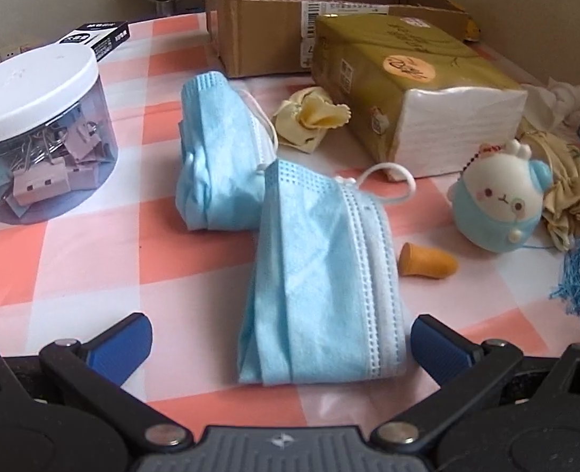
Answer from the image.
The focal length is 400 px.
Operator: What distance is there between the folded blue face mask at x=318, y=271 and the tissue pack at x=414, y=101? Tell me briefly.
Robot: roughly 10.4 cm
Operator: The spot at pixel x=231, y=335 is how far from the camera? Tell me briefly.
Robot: Somewhere near 15.3 cm.
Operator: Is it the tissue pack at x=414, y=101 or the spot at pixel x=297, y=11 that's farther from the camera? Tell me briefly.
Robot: The spot at pixel x=297, y=11 is further.
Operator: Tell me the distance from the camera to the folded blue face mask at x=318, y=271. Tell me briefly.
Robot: It's roughly 13.7 cm from the lens.
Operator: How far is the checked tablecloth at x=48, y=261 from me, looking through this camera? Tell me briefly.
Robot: Approximately 17.5 cm.
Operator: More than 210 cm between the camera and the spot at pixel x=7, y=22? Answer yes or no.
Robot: no
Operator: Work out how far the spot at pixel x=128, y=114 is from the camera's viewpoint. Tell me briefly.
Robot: The spot at pixel x=128, y=114 sits about 26.9 cm away.
